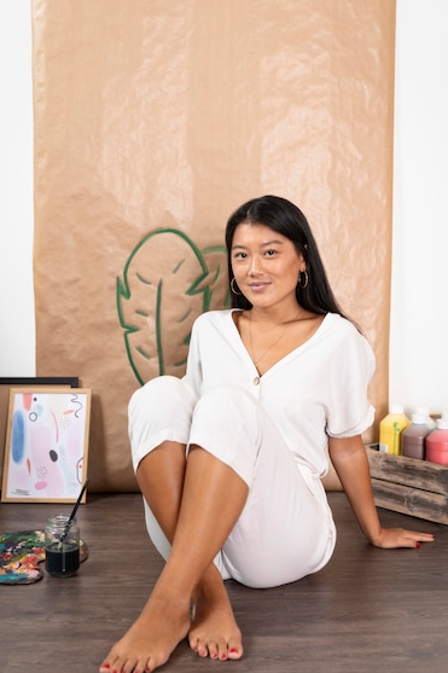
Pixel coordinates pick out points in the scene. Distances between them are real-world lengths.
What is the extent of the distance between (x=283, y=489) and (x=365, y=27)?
1442 millimetres

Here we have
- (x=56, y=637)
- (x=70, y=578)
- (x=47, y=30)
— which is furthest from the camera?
(x=47, y=30)

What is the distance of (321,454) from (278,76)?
1138mm

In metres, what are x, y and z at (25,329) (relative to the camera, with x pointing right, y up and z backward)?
(-0.59, 0.02, -2.27)

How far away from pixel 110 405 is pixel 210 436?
1.00 meters

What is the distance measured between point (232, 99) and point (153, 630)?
1.49 metres

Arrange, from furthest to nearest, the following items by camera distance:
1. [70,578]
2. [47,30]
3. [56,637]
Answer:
[47,30], [70,578], [56,637]

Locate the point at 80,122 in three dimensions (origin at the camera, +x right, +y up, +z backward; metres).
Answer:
(-0.41, 0.61, -2.17)

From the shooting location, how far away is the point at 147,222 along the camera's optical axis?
86.5 inches

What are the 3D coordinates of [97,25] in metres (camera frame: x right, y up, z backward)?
(-0.35, 0.87, -2.14)

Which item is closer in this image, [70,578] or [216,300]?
[70,578]

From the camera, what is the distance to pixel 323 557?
155cm

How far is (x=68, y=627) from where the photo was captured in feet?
4.54

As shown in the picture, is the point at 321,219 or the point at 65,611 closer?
the point at 65,611

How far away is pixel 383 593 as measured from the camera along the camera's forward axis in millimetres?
1539

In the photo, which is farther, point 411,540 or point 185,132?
point 185,132

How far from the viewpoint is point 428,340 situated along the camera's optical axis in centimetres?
231

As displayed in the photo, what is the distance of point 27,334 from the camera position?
2.27m

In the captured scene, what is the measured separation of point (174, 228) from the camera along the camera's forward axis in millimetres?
2201

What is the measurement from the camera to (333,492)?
2.28 m

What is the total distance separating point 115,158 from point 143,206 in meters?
0.15

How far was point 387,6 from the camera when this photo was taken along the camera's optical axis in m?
2.19

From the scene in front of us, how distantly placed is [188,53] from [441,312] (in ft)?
3.48
